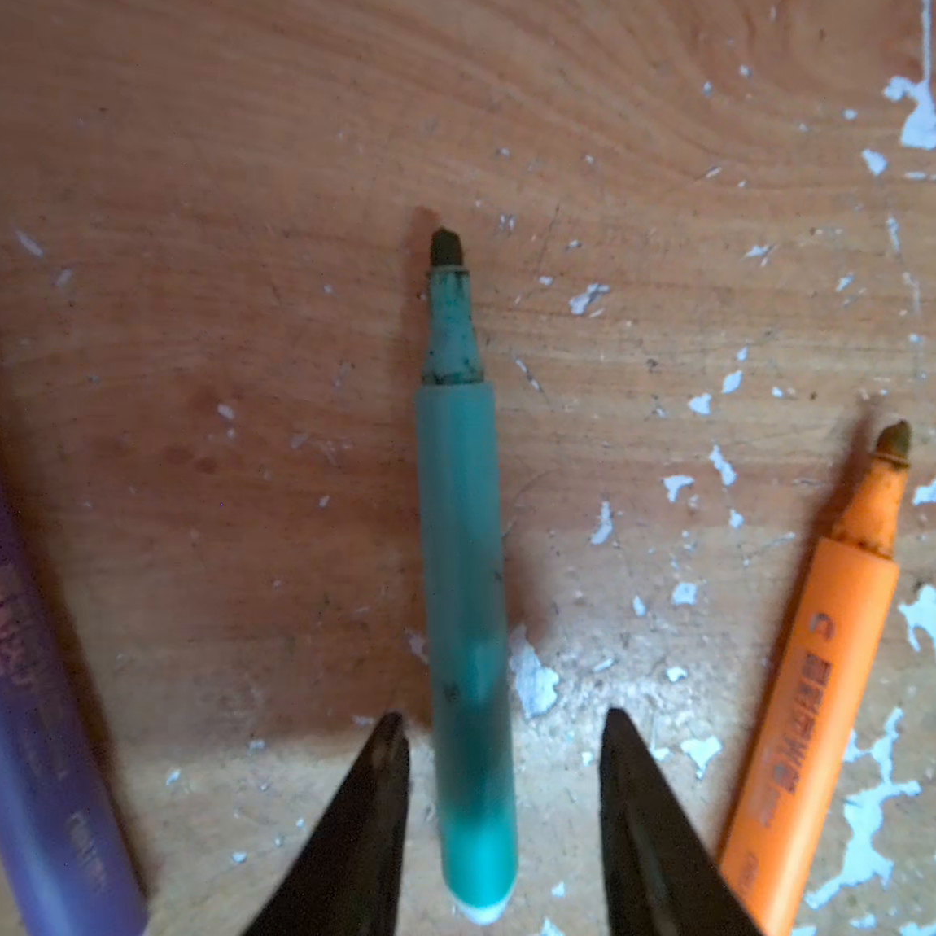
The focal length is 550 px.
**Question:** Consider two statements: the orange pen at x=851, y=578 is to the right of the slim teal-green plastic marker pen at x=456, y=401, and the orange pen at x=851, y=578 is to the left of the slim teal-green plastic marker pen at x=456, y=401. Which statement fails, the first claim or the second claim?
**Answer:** the second claim

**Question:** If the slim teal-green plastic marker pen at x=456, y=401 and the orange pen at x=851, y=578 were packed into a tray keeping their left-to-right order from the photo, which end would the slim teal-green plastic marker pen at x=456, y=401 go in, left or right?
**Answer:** left

